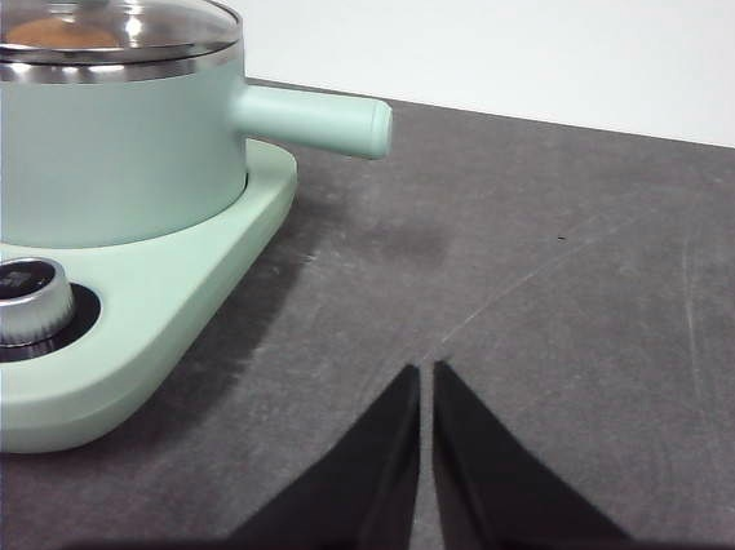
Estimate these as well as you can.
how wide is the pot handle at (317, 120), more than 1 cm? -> Yep.
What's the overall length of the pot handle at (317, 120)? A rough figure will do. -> ~8 cm.
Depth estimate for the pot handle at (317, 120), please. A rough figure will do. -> ~30 cm.
